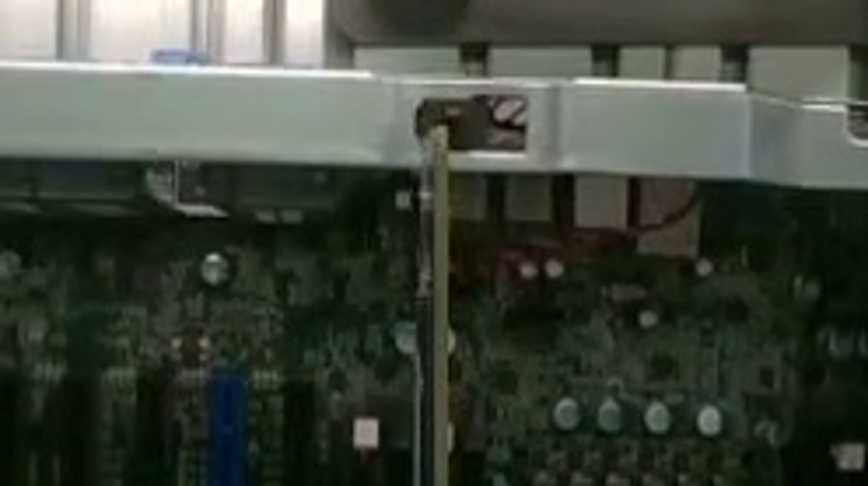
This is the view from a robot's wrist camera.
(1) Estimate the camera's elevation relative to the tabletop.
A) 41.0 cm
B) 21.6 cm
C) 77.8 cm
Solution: A
